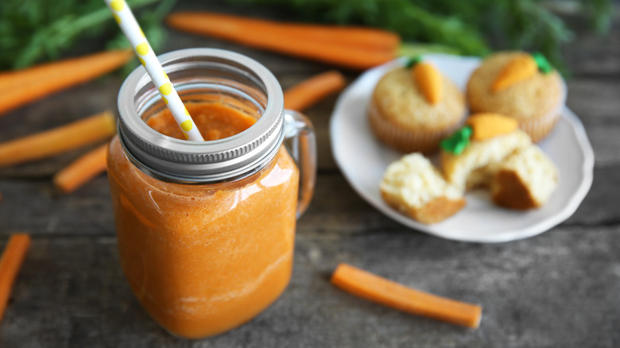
larger object (the white plate @ [478, 207] vs the muffin with carrot decoration @ [519, 90]) ... white plate
the glass mason jar mug longest visible dimension (inches) ... 5.5
the metal jar lid width (inches) ... 2.9
the glass mason jar mug measured width (inches) ... 3.8
the white plate @ [478, 207] camera range (inches) ... 20.8
